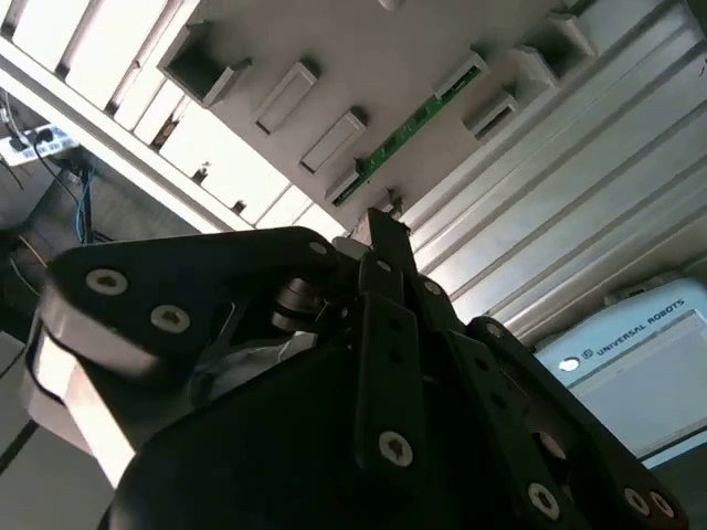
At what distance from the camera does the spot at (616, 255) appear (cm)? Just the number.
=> 37.8
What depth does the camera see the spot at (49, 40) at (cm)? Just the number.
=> 30.7
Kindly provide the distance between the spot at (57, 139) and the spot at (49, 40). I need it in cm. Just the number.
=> 105.5
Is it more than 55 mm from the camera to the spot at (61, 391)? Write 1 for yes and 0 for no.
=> 1
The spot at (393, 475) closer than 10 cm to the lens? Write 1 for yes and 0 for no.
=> 1
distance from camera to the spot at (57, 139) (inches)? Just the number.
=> 46.1
